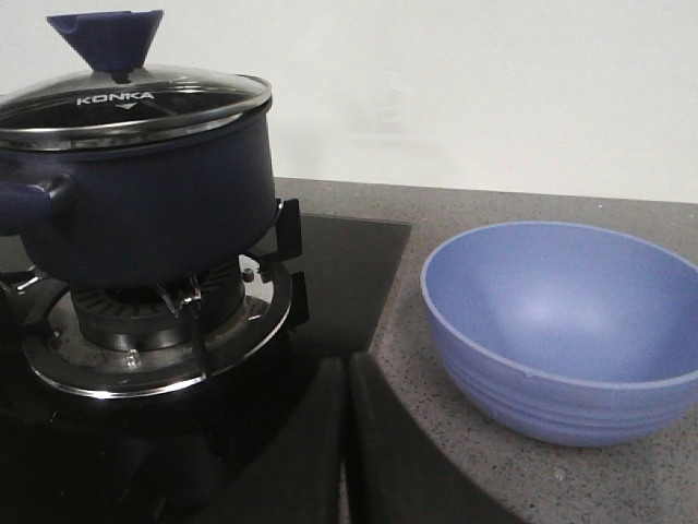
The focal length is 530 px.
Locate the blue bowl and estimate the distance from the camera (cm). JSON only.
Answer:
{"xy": [562, 329], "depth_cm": 33.9}

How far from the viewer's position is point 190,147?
0.904ft

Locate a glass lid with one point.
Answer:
[132, 104]

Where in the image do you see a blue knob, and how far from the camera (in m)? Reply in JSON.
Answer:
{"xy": [105, 37], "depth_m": 0.289}

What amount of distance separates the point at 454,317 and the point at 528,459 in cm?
8.3

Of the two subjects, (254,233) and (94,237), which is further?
(254,233)

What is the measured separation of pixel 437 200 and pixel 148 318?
0.324 m

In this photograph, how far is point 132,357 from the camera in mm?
333

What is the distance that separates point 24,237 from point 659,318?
1.183ft

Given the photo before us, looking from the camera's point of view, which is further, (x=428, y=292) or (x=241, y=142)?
(x=241, y=142)

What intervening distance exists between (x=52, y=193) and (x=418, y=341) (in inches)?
9.01

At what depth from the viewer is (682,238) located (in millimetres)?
463

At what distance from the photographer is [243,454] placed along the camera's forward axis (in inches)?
10.84

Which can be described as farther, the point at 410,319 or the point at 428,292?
the point at 410,319

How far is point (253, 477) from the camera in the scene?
0.233 feet

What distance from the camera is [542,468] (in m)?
0.266

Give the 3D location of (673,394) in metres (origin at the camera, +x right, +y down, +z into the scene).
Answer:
(0.131, 0.059, 0.221)

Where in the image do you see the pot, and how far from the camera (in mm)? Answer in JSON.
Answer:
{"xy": [154, 209], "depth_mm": 281}

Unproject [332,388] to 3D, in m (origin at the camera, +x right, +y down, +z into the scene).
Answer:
(-0.004, 0.025, 0.097)

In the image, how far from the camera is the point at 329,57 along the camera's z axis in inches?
21.64

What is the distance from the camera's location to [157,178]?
274 millimetres
